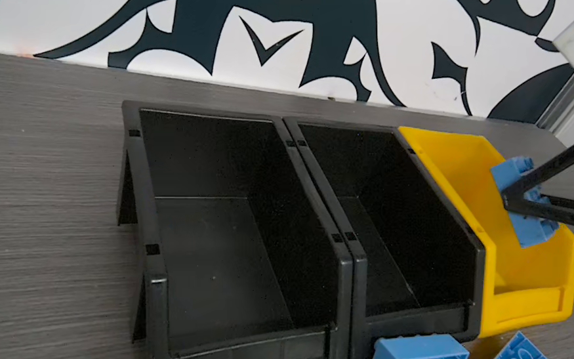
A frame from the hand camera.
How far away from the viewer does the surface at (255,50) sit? 56.3 cm
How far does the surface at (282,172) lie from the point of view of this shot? 33.4 cm
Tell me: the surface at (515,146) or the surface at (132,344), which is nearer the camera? the surface at (132,344)
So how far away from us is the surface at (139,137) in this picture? 28.6 cm
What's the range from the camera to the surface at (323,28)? 57.5 cm
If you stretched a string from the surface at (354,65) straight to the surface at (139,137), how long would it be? 40.5 cm
